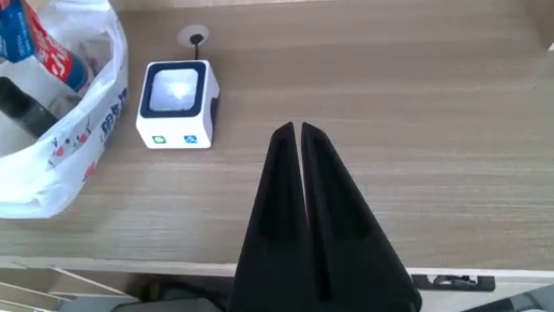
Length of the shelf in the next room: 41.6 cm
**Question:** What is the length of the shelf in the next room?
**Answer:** The shelf in the next room is 41.6 cm long.

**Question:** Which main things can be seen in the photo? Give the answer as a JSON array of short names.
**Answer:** ["plastic bag", "can", "boxy device", "table", "gripper"]

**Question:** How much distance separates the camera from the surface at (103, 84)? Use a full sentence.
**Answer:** The camera sees the surface at (103, 84) at a depth of 454 mm.

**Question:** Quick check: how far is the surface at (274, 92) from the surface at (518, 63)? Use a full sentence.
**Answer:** The straight-line distance between the surface at (274, 92) and the surface at (518, 63) is 377 mm.

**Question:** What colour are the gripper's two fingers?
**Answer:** Black

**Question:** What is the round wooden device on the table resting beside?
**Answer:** The device beside the plastic bag is boxy and white with a dark-framed window, not round and wooden.

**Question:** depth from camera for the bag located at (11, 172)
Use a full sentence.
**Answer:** In camera coordinates, the bag located at (11, 172) has a depth of 394 mm.

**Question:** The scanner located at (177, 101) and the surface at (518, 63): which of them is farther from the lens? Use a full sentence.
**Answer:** Checking the scanner located at (177, 101) against the surface at (518, 63), the farther from the camera turns out to be the surface at (518, 63).

